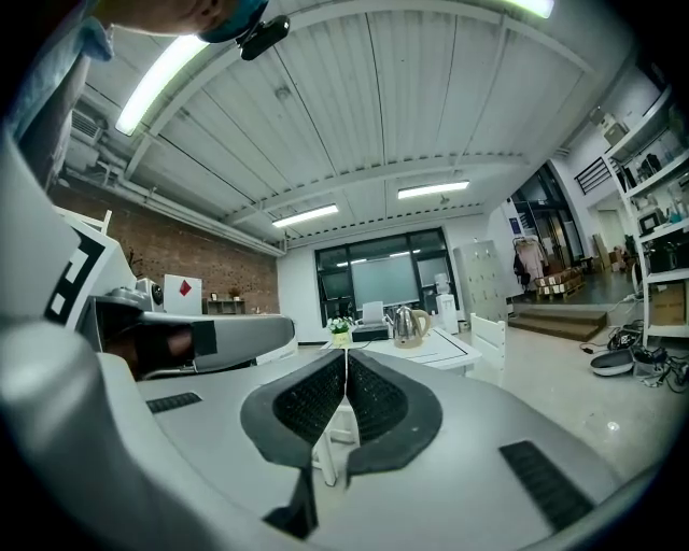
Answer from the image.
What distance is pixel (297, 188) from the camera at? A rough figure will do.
around 2.40 m

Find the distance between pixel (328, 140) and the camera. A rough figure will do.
around 1.65 m

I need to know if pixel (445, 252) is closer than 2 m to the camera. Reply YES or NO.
NO

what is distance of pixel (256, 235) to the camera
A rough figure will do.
around 3.78 m

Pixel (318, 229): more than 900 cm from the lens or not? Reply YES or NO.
NO

